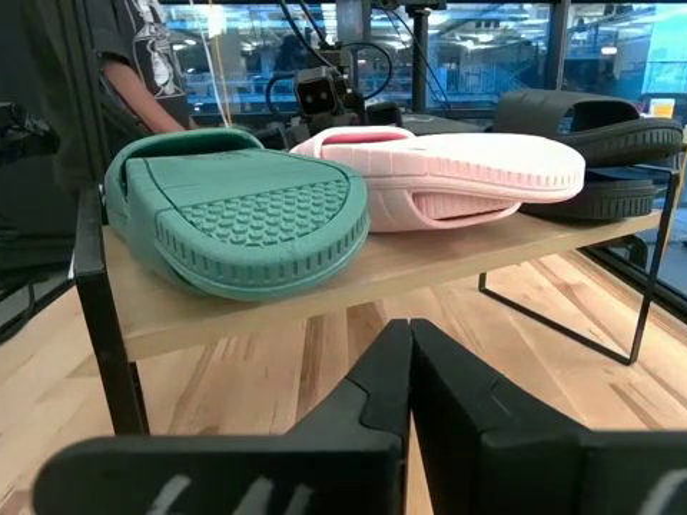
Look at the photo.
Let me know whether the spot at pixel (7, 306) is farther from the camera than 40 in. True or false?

false

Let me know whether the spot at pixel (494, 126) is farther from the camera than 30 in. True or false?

false

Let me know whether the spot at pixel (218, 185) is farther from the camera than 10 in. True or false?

false

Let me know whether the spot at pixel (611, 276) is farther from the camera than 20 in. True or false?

true

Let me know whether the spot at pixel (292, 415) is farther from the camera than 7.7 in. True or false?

true

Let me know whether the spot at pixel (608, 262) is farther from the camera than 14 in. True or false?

true

